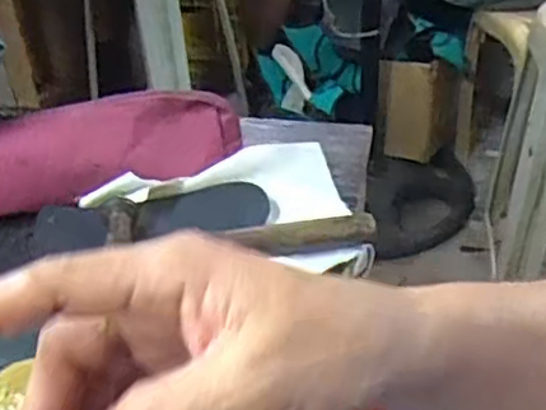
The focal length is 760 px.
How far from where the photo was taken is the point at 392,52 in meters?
1.71

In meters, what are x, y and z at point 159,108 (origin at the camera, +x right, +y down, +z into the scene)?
(-0.088, -0.074, 0.588)

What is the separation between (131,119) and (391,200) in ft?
4.01

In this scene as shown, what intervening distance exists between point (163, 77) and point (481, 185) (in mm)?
837

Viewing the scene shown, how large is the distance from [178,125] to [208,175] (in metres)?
0.05

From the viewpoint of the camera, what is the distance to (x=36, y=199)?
22.88 inches

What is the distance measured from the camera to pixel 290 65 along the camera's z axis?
1.73 m

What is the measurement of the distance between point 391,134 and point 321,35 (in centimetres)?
29.1

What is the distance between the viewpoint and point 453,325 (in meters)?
0.26

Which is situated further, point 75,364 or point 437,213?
point 437,213

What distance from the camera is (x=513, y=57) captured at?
167.8 centimetres

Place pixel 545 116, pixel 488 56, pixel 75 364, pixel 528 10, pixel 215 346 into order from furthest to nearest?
pixel 488 56 → pixel 528 10 → pixel 545 116 → pixel 75 364 → pixel 215 346

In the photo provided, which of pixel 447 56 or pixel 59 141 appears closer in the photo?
pixel 59 141

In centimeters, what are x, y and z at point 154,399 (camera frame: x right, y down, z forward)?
(-3.5, 5.7, 22.2)

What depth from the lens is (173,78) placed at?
6.392 feet

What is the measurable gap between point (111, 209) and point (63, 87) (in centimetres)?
207.3

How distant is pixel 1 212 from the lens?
1.920 feet

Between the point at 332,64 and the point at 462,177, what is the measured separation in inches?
17.16

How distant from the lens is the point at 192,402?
0.22m

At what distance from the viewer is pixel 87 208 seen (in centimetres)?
57.4

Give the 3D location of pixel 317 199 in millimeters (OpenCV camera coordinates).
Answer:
(34, -4, 590)

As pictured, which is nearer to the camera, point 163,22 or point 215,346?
point 215,346

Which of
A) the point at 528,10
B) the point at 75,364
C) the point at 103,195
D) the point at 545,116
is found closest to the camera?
the point at 75,364
